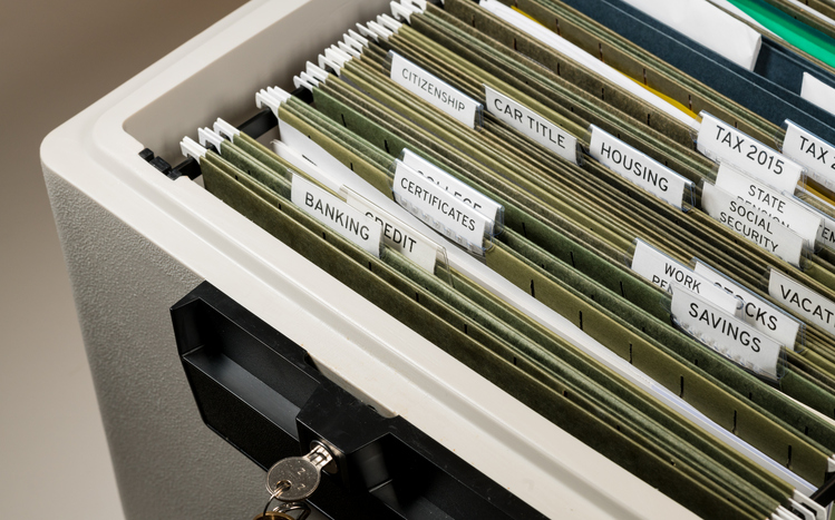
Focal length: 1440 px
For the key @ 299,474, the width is 2 cm.
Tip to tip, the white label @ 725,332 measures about 6 cm.
